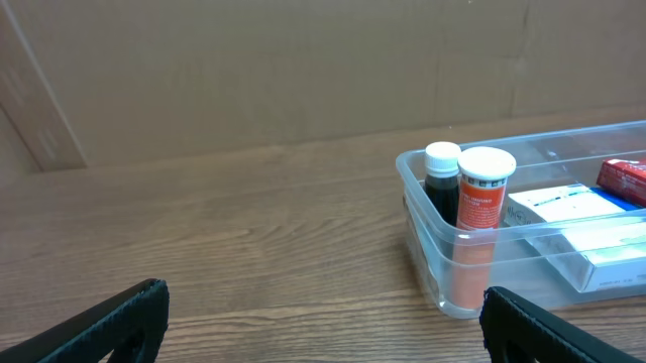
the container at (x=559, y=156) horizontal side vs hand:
right
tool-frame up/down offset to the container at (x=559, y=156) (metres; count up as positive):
-0.05
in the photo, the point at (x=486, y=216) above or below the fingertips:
above
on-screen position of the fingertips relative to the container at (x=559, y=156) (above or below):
below
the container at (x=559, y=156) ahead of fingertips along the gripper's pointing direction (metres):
0.24
